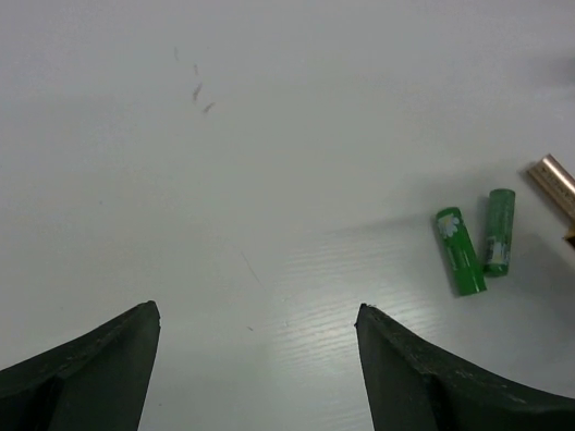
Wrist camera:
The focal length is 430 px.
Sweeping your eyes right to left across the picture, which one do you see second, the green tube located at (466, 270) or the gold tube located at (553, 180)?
the green tube
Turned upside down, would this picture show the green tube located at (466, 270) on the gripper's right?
no
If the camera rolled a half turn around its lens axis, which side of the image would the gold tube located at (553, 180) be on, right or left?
left
